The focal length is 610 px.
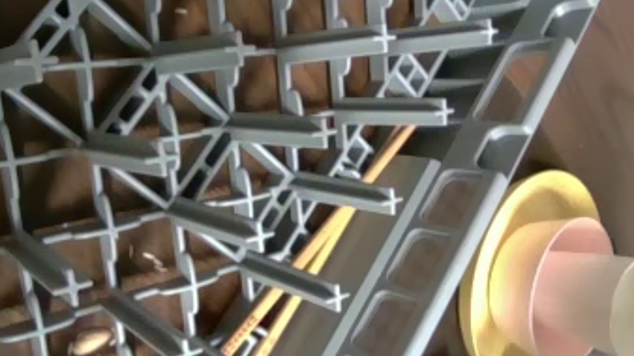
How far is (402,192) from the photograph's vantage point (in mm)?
356

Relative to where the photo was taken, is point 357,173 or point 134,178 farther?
point 357,173

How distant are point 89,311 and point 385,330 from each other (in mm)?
146

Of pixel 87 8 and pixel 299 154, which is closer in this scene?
pixel 87 8

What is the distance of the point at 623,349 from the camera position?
44.4cm

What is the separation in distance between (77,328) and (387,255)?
164mm

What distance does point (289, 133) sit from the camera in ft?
0.893

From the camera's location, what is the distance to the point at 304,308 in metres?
0.345

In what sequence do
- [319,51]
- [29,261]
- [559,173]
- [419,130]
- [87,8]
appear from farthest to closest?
[559,173]
[419,130]
[319,51]
[87,8]
[29,261]

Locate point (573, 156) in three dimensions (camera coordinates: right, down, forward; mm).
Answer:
(227, -19, 555)

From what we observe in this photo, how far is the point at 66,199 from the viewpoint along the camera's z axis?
276mm

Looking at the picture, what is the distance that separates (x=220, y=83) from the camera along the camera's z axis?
31.2 centimetres

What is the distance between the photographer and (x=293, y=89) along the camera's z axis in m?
0.347

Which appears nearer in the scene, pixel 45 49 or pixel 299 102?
pixel 45 49

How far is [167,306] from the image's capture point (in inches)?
12.27

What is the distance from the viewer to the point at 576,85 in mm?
549

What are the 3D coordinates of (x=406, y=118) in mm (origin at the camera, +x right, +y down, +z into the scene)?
(46, -30, 319)

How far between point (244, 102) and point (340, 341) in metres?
0.138

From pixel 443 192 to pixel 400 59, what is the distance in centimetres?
9.4

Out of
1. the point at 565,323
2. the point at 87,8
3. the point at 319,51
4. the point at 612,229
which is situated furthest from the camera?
the point at 612,229

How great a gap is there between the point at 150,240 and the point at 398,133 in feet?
0.528

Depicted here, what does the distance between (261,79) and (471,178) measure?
5.00 inches

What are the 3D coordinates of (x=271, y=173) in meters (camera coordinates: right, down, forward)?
(-0.026, -0.002, 0.340)
